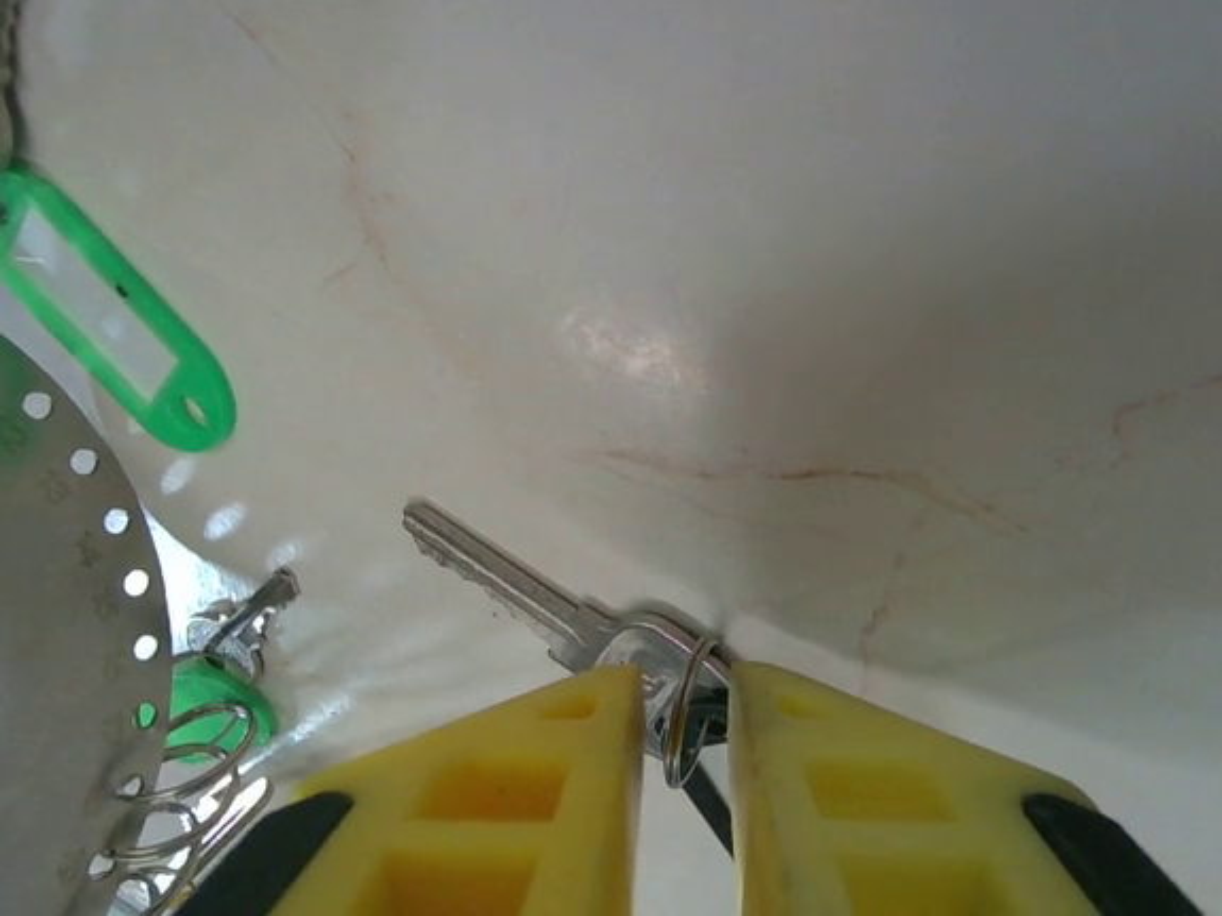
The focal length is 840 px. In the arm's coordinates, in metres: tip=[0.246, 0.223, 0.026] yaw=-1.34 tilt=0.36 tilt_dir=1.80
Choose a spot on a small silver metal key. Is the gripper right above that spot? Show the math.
Small silver metal key: pixel (500, 572)
Spot straight below the gripper: (724, 629)
Gap right in the image ≈ -0.033 m
Gap up in the image ≈ 0.000 m
Image right, in the arm's axes = (cos(yaw), sin(yaw)) = (cos(-1.34), sin(-1.34)) = (0.229, -0.973)
Image up, in the arm's axes = (-sin(yaw), cos(yaw)) = (0.973, 0.229)
Move = gap right · image right + gap up · image up = -0.033 · (0.229, -0.973) + 0.000 · (0.973, 0.229) = (-0.008, 0.032) m
Goal = tip + move = (0.246, 0.223) + (-0.008, 0.032) = (0.238, 0.255) m
Length of the move = √((-0.008)² + 0.032²) = 0.033 m
Lined up (within 0.02 m)? 0.033 ≥ 0.02, so no
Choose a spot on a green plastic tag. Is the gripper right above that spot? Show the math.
Green plastic tag: pixel (117, 332)
Spot straight below the gripper: (724, 629)
Gap right in the image ≈ -0.095 m
Gap up in the image ≈ 0.027 m
Image right, in the arm's axes = (cos(yaw), sin(yaw)) = (cos(-1.34), sin(-1.34)) = (0.229, -0.973)
Image up, in the arm's axes = (-sin(yaw), cos(yaw)) = (0.973, 0.229)
Move = gap right · image right + gap up · image up = -0.095 · (0.229, -0.973) + 0.027 · (0.973, 0.229) = (0.005, 0.099) m
Goal = tip + move = (0.246, 0.223) + (0.005, 0.099) = (0.251, 0.322) m
Length of the move = √(0.005² + 0.099²) = 0.099 m
Lined up (within 0.02 m)? 0.099 ≥ 0.02, so no
